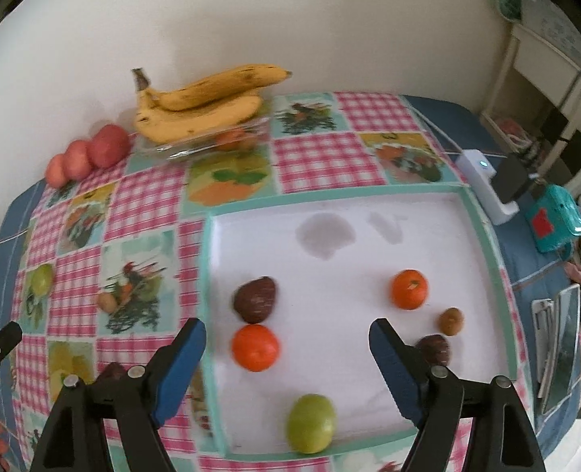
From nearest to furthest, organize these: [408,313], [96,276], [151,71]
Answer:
[408,313]
[96,276]
[151,71]

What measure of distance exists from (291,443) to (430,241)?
235 mm

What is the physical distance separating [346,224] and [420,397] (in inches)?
7.95

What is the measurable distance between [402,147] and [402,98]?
15.7 centimetres

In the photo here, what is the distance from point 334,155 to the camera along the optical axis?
30.3 cm

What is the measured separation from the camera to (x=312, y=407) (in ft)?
0.491

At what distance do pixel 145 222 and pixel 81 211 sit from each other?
16.1 cm

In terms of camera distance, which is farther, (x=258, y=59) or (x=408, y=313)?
(x=258, y=59)

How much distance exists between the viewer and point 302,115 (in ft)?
1.182

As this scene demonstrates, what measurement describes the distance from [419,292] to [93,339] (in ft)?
1.149

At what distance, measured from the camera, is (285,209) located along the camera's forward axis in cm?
25.0

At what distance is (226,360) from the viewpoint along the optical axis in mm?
192

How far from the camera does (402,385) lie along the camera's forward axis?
0.068 m

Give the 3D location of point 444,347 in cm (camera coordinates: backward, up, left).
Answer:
(-16.1, -8.9, -13.0)

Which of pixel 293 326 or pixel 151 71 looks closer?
pixel 293 326

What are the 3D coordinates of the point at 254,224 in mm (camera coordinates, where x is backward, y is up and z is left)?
(-253, 12, 37)

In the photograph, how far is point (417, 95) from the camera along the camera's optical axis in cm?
40.2

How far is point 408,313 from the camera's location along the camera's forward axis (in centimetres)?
20.5

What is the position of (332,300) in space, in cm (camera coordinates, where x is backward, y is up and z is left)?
(-21.5, -5.7, -3.8)

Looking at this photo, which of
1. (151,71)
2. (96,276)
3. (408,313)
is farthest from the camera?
(151,71)

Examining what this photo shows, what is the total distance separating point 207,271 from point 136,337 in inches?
4.46

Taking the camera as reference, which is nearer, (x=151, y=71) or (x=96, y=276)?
(x=96, y=276)

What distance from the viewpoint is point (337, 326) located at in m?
0.203
